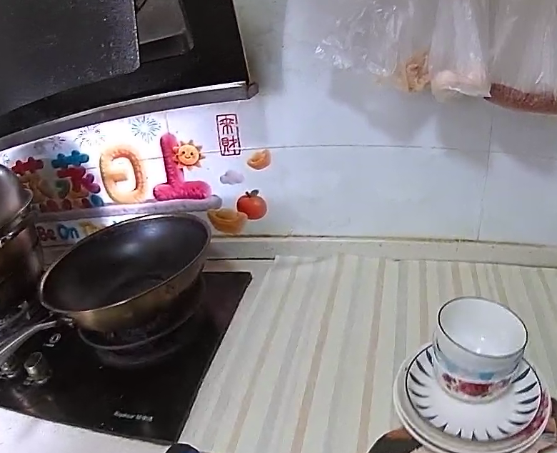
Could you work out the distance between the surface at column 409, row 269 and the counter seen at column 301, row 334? Best guess: 10.2 inches.
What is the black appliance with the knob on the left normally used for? Cooking food
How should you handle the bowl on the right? Grip it gently by the rim and lift it straight up so it doesn't chip or knock the plates beneath.
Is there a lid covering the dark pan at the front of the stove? No, it's uncovered.
